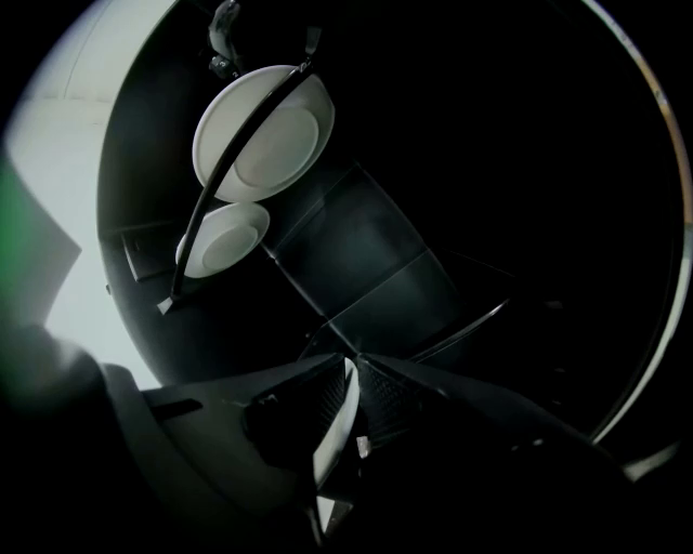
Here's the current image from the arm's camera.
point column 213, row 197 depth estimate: 11.6 cm
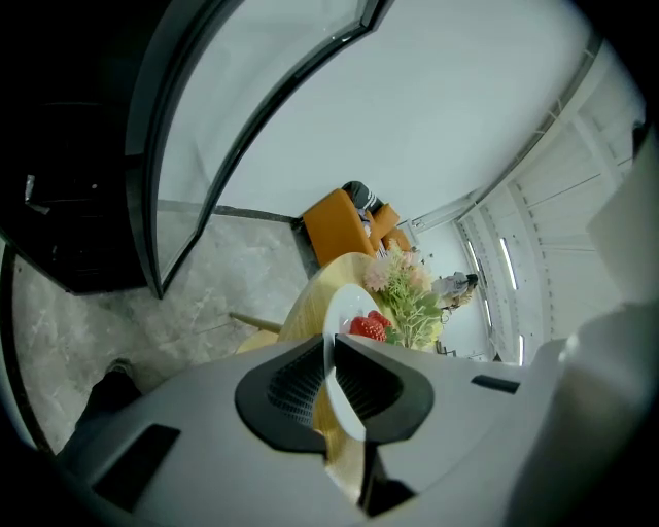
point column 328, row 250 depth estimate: 107.8 cm
